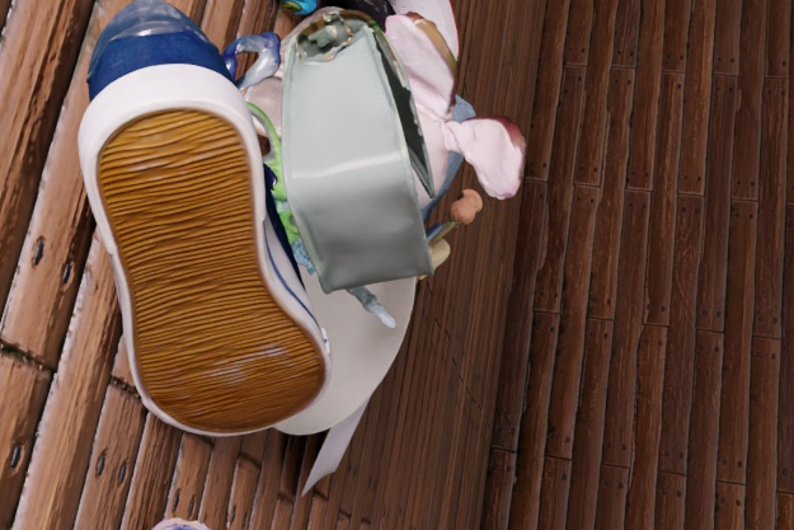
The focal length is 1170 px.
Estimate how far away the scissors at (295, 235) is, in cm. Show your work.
Edge pixels: (249, 101), (389, 328)
Actual size across the view ≈ 15.8 cm
Size in the image = √((389 - 249)² + (328 - 101)²) = 267 px
Distance = focal length × actual size / size in the image = 1170 × 15.8 / 267 = 69.2 cm
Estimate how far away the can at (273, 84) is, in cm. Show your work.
Edge pixels: (335, 7), (262, 145)
Actual size across the view ≈ 10.7 cm
Size in the image = √((335 - 262)² + (145 - 7)²) = 156 px
Distance = focal length × actual size / size in the image = 1170 × 10.7 / 156 = 80.2 cm
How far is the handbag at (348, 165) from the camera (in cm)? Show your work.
Edge pixels: (313, 13), (388, 282)
Actual size across the view ≈ 14.4 cm
Size in the image = √((388 - 313)² + (282 - 13)²) = 279 px
Distance = focal length × actual size / size in the image = 1170 × 14.4 / 279 = 60.4 cm
